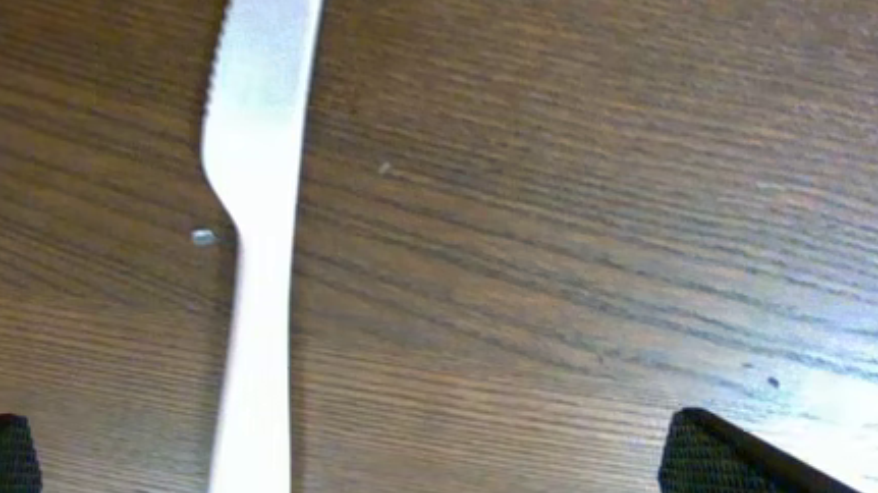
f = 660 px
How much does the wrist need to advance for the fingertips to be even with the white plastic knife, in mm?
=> 69
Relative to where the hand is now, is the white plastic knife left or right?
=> left
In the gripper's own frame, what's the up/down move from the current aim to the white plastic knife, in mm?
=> up 28
